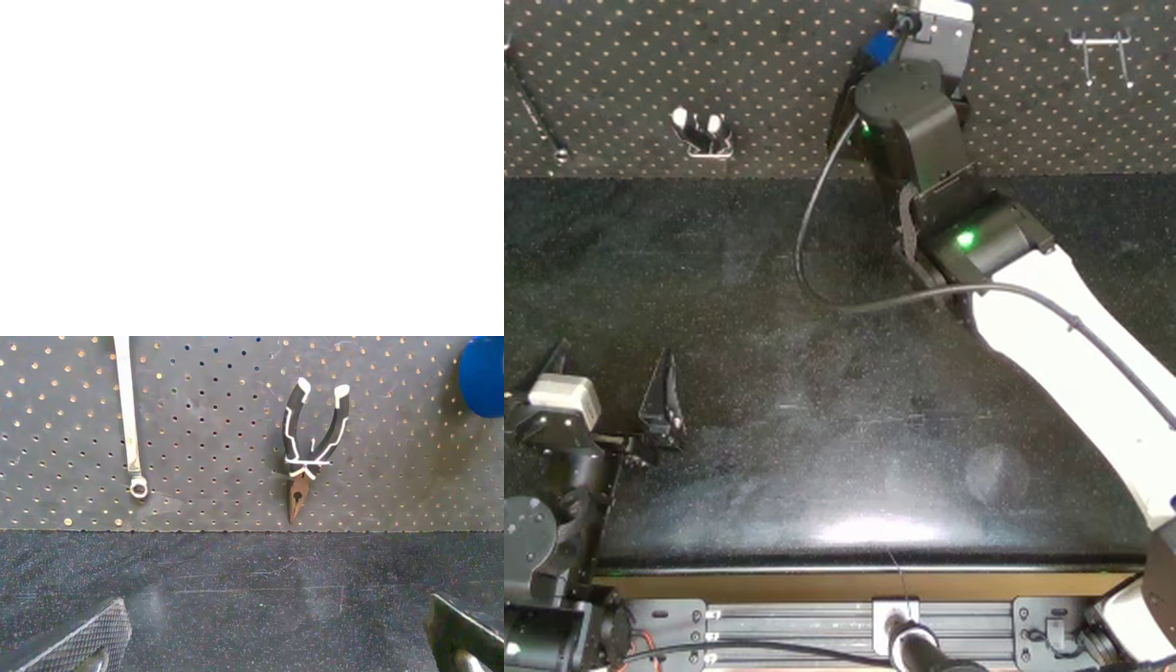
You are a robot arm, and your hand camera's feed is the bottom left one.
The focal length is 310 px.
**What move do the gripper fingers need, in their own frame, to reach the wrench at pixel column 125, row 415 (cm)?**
15.2 cm to the left; 1.5 cm up; 22.1 cm forward.

